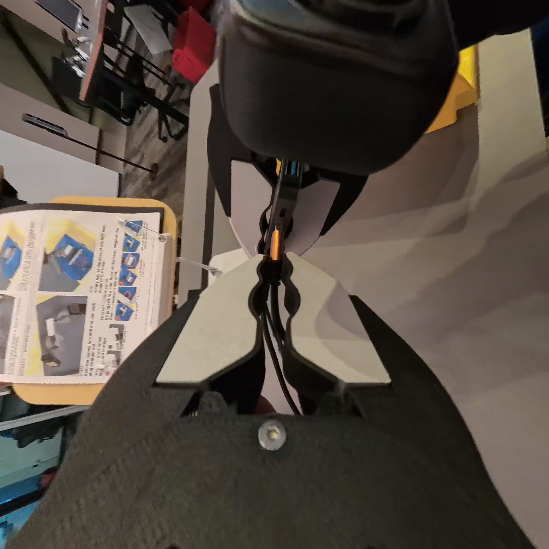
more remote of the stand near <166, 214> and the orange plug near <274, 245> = the stand
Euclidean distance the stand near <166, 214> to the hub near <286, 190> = 35.1 centimeters
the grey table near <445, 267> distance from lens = 26.0 centimeters
